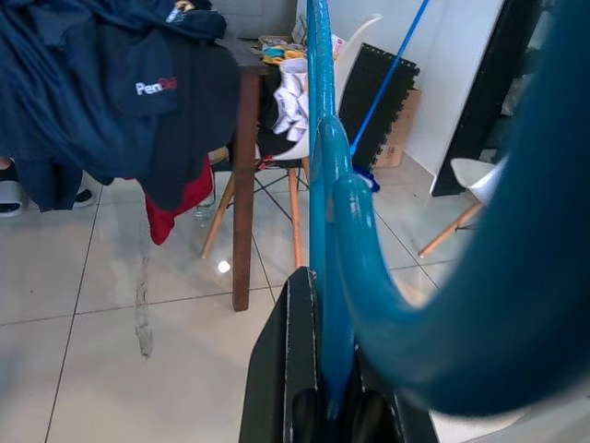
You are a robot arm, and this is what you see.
What's the camera depth reading for point 329,111?
114 mm
What's the depth to point 140,315?
1020 mm
What's the camera's distance to point 371,199?
69 mm
Which lies at a shorter distance from the camera: point 265,255 or point 144,125?
point 144,125
Report the depth value at point 219,270.
1189 mm
Please determine how far apart point 324,81 and point 144,125 are.
504 mm
How far does point 265,255 sit from point 329,111?
1175 mm
